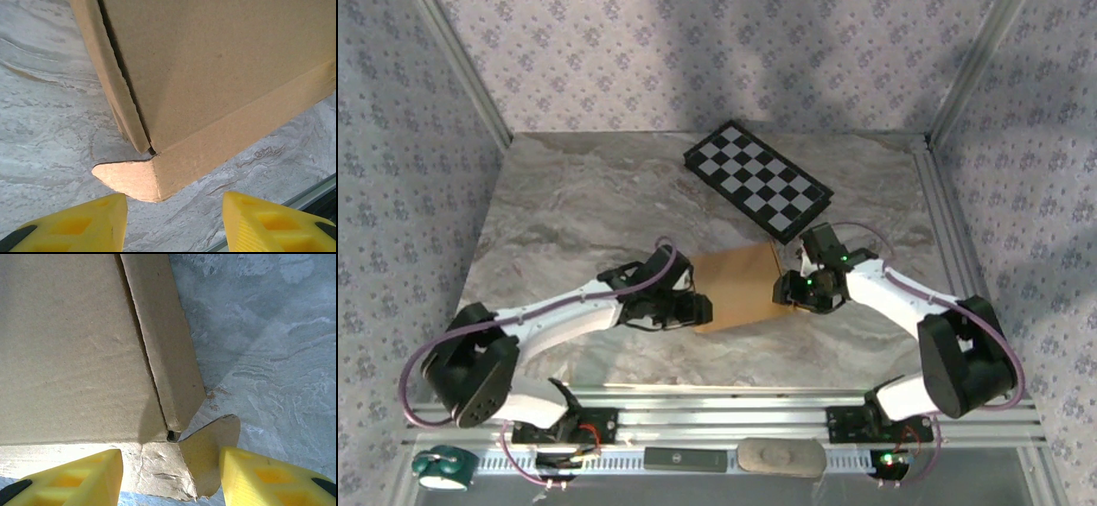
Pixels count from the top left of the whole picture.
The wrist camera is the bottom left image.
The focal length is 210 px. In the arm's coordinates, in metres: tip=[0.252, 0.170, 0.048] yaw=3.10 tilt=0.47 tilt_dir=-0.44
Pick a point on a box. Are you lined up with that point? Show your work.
Box: pixel (68, 348)
Going straight down, the gripper lands at: (170, 457)
Offset right in the image: about -0.046 m
Offset up in the image: about 0.049 m
Image right, in the arm's axes = (cos(yaw), sin(yaw)) = (cos(3.10), sin(3.10)) = (-0.999, 0.042)
Image up, in the arm's axes = (-sin(yaw), cos(yaw)) = (-0.042, -0.999)
Move = offset right * image right + offset up * image up = -0.046 * (-0.999, 0.042) + 0.049 * (-0.042, -0.999) = (0.044, -0.051) m
New position = tip + move = (0.252, 0.170) + (0.044, -0.051) = (0.296, 0.119) m
Length of the move = sqrt(0.044^2 + (-0.051)^2) = 0.067 m
Lined up (within 0.02 m)? 0.067 >= 0.02, so no
